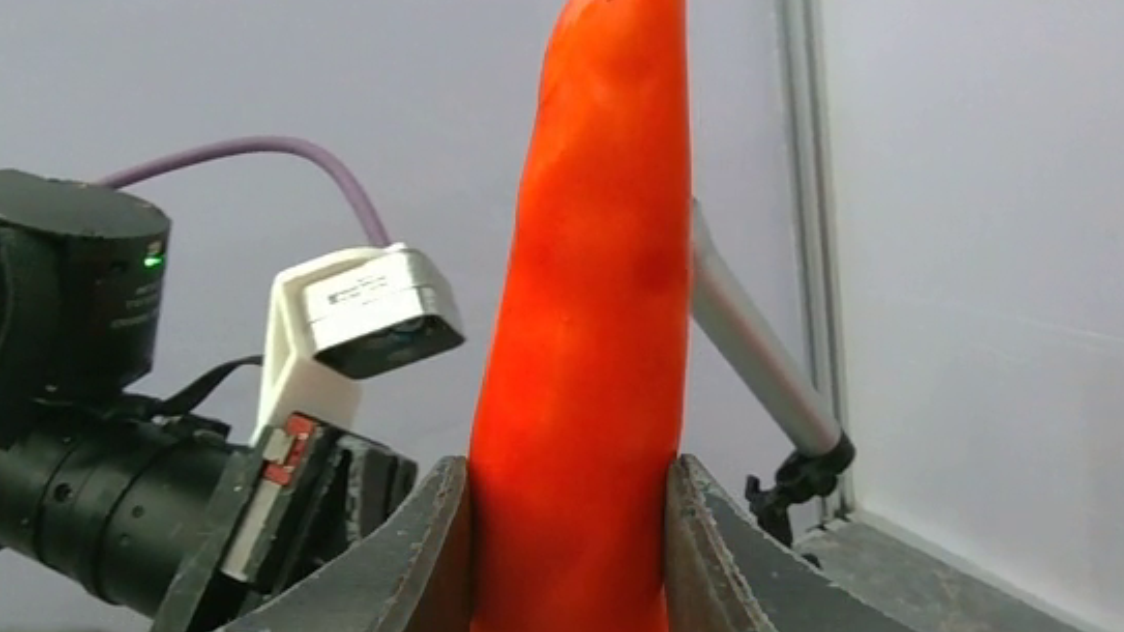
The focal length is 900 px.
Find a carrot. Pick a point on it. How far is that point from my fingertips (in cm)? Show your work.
Where the fingertips would meet: at (571, 473), depth: about 15.0 cm
Carrot: at (576, 432), depth: about 12.8 cm
Ahead = object depth - fingertip depth = 12.8 - 15.0 = -2.2 cm
Right of the fingertips: about 0.1 cm
Down from the fingertips: about -0.8 cm
Straight-line distance = sqrt(ahead^2 + right^2 + down^2) = sqrt((-2.2)^2 + 0.1^2 + (-0.8)^2) = 2.3 cm
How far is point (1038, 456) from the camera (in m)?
0.741
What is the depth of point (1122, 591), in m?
0.698
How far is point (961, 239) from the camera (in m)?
0.752
